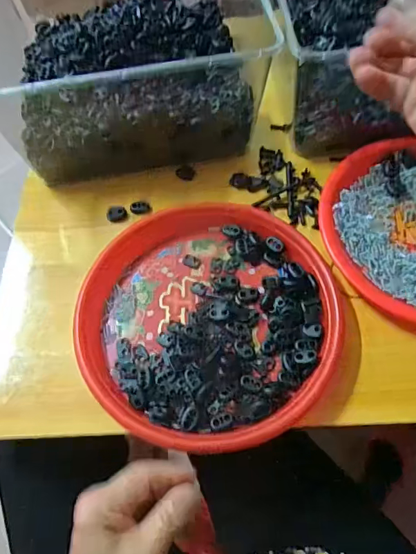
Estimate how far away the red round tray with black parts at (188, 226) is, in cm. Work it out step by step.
Endpoints: (73, 328), (345, 328)
True size ≈ 25.5 cm
Size in the image = 345 - 73 = 272 px
Focal length ≈ 440 px
Depth = focal length · true size / size in the image = 440 · 25.5 / 272 = 41.2 cm
